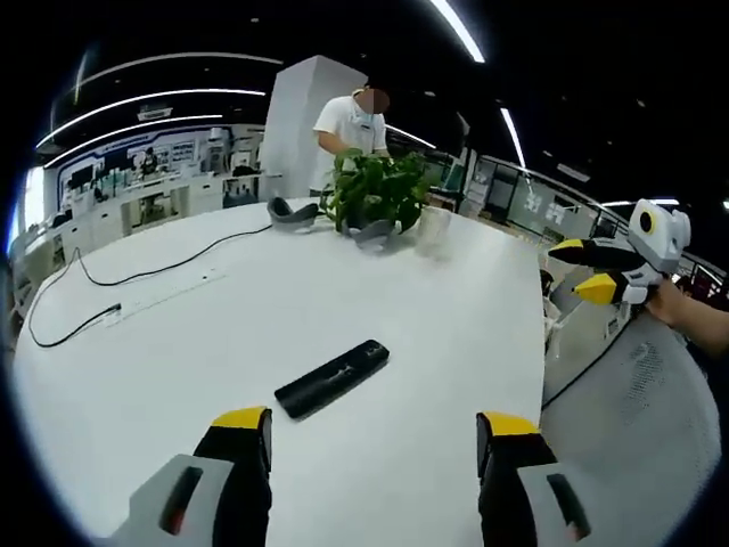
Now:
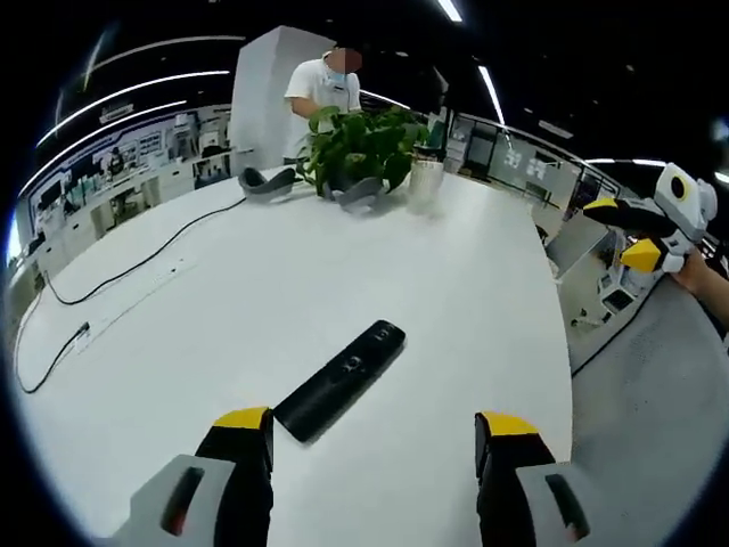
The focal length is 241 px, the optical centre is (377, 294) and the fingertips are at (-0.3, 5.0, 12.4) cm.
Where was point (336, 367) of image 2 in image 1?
[330, 369]
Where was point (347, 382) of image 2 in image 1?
[338, 380]
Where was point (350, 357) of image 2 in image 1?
[342, 363]
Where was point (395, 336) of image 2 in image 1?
[381, 353]
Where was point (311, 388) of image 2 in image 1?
[308, 380]
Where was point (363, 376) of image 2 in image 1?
[352, 377]
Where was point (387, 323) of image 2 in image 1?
[376, 342]
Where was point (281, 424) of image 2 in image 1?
[279, 403]
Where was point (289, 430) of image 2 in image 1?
[285, 408]
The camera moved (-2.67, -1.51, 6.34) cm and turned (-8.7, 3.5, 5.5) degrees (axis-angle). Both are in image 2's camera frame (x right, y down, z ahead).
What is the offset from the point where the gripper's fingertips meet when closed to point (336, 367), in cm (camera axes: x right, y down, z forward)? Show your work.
In image 1: (330, 369)
Lens distortion: small
Corrected for the turn = (330, 369) rotated by (8.7, -3.5, -5.5) degrees = (322, 336)
Disparity in y = 336 - 367 = -31 px
Pixels from centre = 336 - 294 = 42 px
Depth = (focal length * move down - pixels from centre * move ahead) / disparity = (241 * (-1.51) - 42 * 6.34) / (-31) = (-363.91 - 266.28) / (-31) = -630.19 / (-31) = 20.3 cm
Right of the camera ~ -3.6 cm
Down from the camera ~ 6.4 cm
From the fingertips = (right, down, depth) - fingertips = (-3.6, 6.4, 20.3) - (-0.3, 5.0, 12.4) = (-3.3, 1.4, 7.9) cm
If I closed now, would that point be between the fingertips? no
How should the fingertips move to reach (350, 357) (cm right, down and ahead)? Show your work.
In image 1: (342, 363)
Lens distortion: too large to triangulate
Depth by eye ~ 21.8 cm
Right of the camera = (x - centre x) * depth / focal length = (350 - 377) * 21.8 / 241 = -2.4 cm
Down from the camera = (y - centre y) * depth / focal length = (357 - 294) * 21.8 / 241 = 5.7 cm
From the fingertips = (right, down, depth) - fingertips = (-2.4, 5.7, 21.8) - (-0.3, 5.0, 12.4) = (-2.1, 0.7, 9.4) cm
If I closed now, would that point be between the fingertips? no
